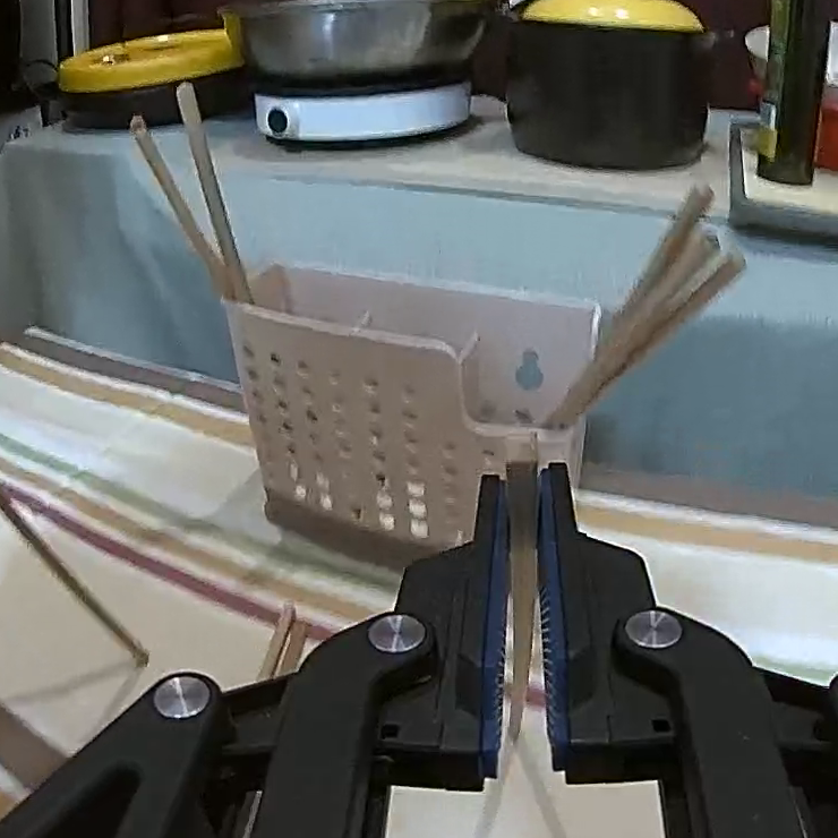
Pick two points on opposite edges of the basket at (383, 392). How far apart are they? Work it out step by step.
Physical size ≈ 13.7 cm
Edges: (384, 535), (415, 283)
Size in the image = √((415 - 384)² + (535 - 283)²) = 254 px
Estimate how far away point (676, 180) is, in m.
0.65
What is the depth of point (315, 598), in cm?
34.2
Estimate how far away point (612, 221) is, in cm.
58.7
